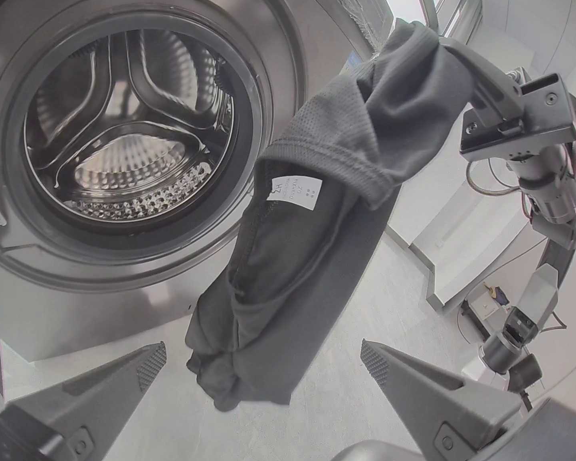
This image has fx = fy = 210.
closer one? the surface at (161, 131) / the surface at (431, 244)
surface at (161, 131)
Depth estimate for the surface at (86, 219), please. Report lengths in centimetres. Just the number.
22.5
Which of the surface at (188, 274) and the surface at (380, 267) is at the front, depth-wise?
surface at (188, 274)
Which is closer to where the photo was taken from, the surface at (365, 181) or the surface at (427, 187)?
surface at (365, 181)
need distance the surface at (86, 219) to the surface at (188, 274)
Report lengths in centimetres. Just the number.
21.8
